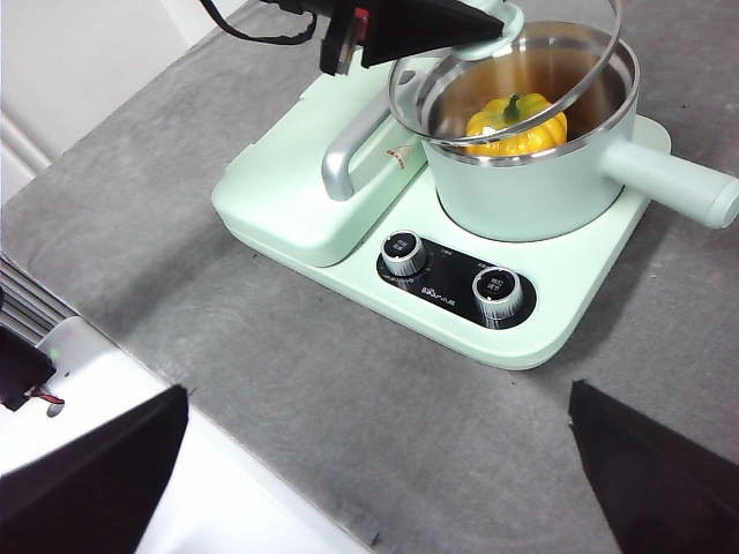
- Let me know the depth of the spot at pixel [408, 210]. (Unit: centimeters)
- about 45.9 cm
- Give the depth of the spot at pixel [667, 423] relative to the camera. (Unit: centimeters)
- about 34.9 cm
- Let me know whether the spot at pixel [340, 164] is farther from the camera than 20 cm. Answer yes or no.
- yes
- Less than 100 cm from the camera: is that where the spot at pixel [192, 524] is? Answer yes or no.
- yes
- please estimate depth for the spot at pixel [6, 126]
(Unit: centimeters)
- about 129.0 cm
